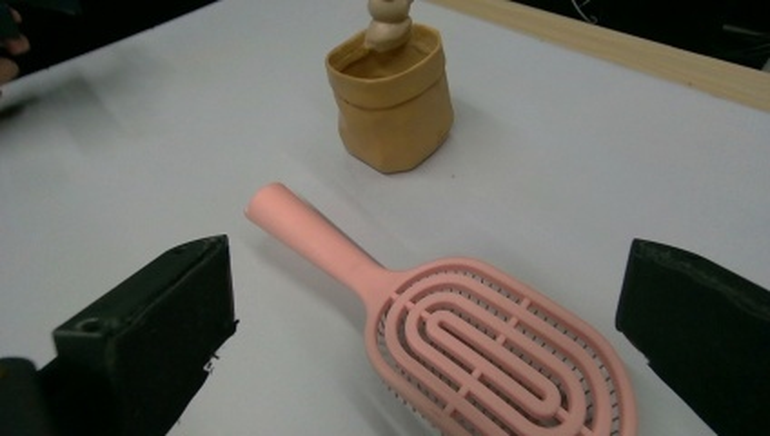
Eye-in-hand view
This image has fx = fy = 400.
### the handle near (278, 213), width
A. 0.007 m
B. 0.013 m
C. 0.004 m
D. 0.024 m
D. 0.024 m

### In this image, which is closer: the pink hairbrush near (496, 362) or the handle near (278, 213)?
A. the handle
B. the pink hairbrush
B. the pink hairbrush

